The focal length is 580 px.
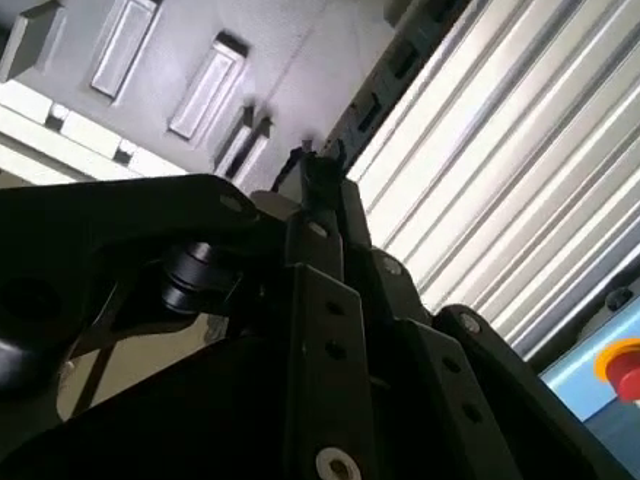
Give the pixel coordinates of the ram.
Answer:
(419,18)

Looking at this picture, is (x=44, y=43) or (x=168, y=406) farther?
(x=44, y=43)

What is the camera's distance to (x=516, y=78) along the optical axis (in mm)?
306

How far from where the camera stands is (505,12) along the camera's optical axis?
0.943ft

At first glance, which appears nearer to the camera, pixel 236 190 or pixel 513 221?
pixel 236 190

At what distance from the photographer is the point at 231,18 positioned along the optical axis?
27.3 centimetres

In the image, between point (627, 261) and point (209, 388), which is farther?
point (627, 261)

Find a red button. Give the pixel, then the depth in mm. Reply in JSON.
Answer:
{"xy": [633, 374], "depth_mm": 336}

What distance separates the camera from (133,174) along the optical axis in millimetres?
322

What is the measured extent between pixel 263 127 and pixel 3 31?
13.4 cm

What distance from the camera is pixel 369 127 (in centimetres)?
15.5

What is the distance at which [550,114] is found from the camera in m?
0.32

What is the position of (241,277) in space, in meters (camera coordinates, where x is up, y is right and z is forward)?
(-0.007, -0.015, 0.107)

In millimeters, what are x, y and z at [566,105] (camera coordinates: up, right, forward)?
(73, 134, 314)

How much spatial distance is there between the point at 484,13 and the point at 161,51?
0.16 metres

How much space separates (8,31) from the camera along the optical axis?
270mm

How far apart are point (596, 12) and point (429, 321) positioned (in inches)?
9.76

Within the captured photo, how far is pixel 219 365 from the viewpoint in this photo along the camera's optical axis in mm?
82

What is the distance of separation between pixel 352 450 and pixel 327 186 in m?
0.09
